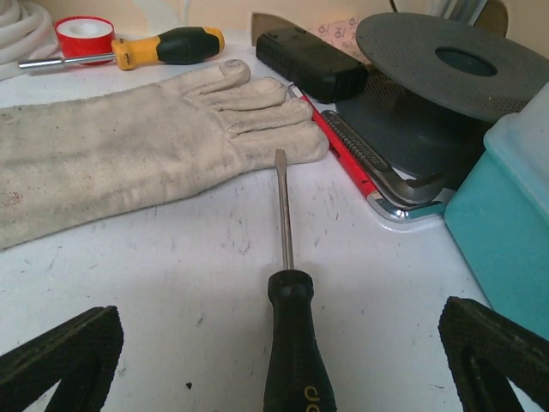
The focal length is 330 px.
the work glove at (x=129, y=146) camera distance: 9 in.
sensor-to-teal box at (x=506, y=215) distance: 7 in.
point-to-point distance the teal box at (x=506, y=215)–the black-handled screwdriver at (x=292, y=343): 6 in.
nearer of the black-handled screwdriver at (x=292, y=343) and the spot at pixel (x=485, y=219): The black-handled screwdriver at (x=292, y=343).
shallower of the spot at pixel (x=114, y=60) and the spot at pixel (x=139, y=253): The spot at pixel (x=139, y=253).
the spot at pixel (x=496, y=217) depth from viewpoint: 8 in.
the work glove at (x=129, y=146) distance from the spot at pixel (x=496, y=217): 9 in.
